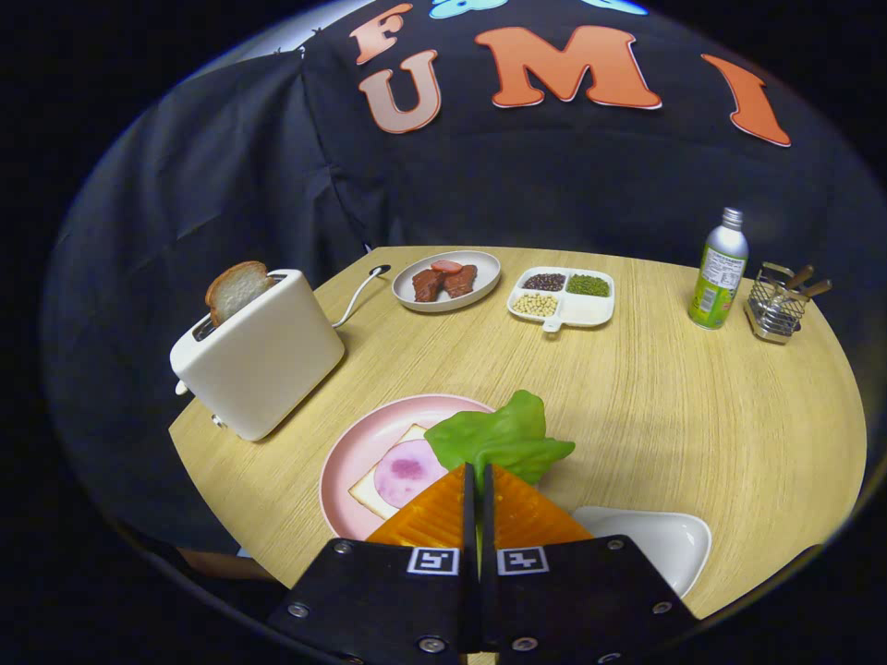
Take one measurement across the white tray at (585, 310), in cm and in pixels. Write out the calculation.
Actual size ≈ 15.7 cm
Edges: (509, 296), (614, 303)
Size in the image = √((614 − 509)² + (303 − 296)²) = 105 px
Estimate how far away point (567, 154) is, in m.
0.509
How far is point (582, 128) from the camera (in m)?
0.442
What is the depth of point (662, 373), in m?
0.300
